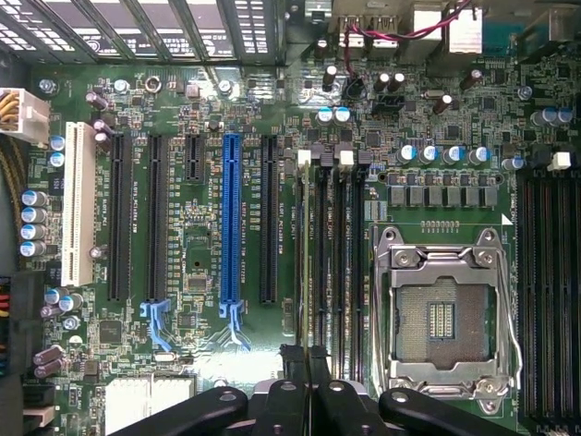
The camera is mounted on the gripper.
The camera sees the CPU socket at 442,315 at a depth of 20 centimetres.
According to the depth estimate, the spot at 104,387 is 20 centimetres from the camera.
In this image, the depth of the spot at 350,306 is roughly 20 centimetres.
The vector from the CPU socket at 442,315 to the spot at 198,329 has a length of 14 centimetres.
